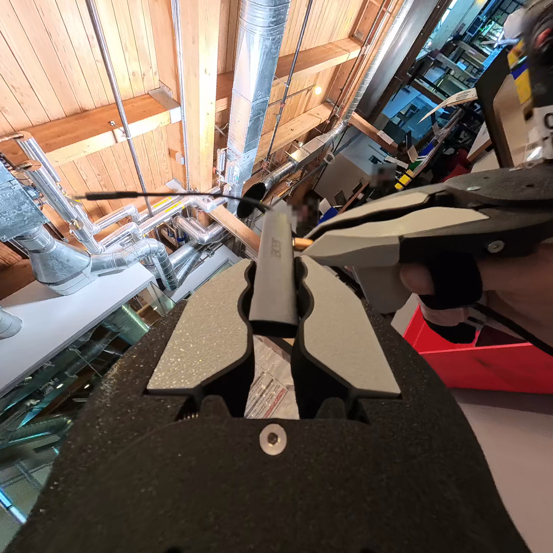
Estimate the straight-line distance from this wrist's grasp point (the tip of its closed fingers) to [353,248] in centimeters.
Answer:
4.7

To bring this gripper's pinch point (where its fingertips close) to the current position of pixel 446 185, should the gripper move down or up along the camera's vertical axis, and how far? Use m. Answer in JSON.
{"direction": "up", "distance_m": 0.050}

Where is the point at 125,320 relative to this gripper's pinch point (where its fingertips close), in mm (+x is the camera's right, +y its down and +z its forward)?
(-2539, 758, 3765)

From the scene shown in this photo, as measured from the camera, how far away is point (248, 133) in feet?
8.921

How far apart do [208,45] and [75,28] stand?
3.076 feet

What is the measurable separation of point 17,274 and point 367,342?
3.635 meters

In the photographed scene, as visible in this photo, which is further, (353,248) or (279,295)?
(353,248)

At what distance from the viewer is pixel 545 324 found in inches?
4.86

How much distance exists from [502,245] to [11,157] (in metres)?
2.572

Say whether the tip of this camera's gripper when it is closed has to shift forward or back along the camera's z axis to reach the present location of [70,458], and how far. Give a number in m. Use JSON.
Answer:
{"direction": "back", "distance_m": 0.095}

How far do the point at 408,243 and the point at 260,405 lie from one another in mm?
476

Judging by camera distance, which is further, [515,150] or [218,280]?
[515,150]

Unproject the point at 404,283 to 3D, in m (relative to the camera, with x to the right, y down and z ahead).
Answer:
(0.072, 0.004, 0.131)

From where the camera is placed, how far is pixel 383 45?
4.364 metres

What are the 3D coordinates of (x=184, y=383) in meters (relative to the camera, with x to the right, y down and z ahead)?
(-0.025, 0.029, 0.064)

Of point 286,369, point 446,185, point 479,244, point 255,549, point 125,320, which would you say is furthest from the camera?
point 125,320

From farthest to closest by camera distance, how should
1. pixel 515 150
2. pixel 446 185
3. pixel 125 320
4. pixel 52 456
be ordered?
pixel 52 456 → pixel 125 320 → pixel 515 150 → pixel 446 185

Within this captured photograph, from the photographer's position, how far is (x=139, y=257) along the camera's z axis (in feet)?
8.839

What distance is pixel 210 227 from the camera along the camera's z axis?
12.462 feet

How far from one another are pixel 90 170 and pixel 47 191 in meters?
1.016

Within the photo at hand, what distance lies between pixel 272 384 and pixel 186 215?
153.97 inches

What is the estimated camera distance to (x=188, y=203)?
3.071 metres

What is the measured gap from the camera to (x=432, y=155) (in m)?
3.692

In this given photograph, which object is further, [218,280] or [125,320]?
[125,320]

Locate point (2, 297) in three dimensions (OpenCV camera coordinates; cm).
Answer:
(-274.9, 21.5, 232.7)

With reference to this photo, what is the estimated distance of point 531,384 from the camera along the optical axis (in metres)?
0.304

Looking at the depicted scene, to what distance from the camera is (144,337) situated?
0.077 metres
